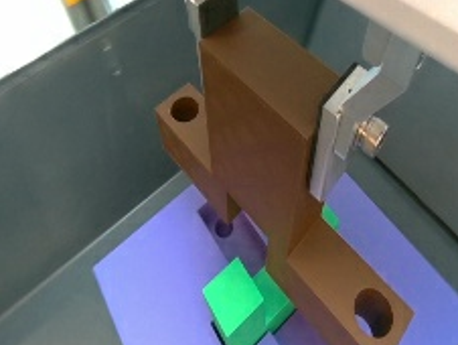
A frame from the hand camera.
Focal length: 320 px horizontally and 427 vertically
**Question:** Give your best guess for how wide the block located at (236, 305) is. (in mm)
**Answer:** about 33 mm

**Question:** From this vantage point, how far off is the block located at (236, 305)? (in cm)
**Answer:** about 20.5 cm

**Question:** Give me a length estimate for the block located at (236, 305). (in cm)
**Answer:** about 5.3 cm

